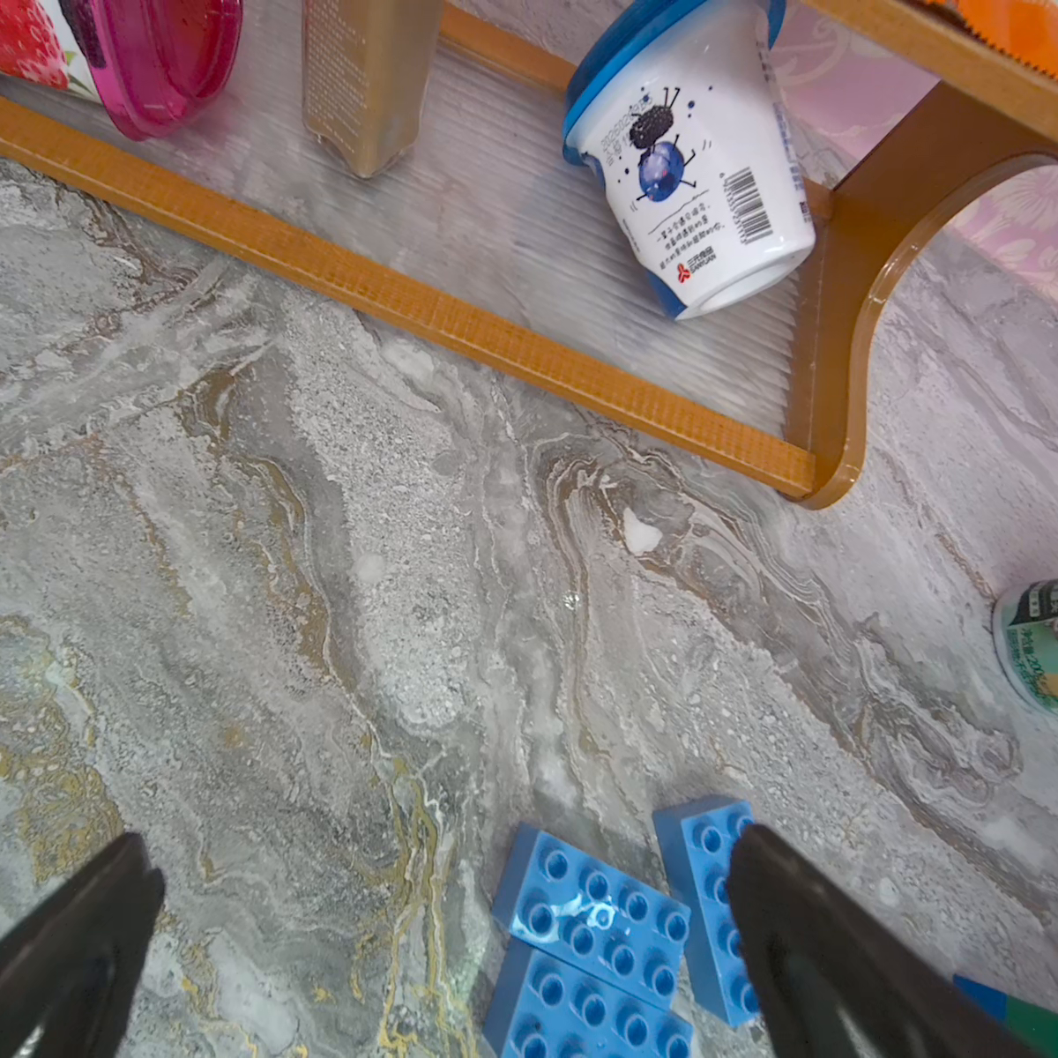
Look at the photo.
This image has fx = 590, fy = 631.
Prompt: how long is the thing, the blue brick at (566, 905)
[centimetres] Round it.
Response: 7 centimetres

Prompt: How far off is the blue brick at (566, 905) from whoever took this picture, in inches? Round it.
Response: 8 inches

